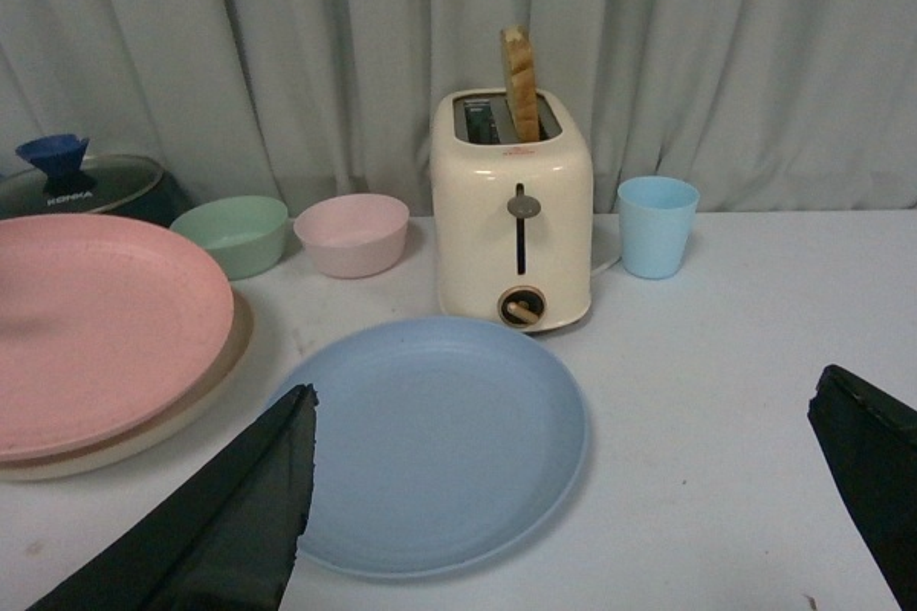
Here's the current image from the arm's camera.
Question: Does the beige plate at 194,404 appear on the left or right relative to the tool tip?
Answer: Left.

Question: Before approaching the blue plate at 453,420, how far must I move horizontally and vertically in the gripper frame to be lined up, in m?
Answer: 0.036 meters to the left and 0.256 meters down.

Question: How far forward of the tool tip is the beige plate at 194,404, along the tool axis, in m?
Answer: 0.229 meters.

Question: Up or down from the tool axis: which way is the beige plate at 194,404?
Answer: Down.

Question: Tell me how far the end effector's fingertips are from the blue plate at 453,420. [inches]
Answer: 14.0 inches.

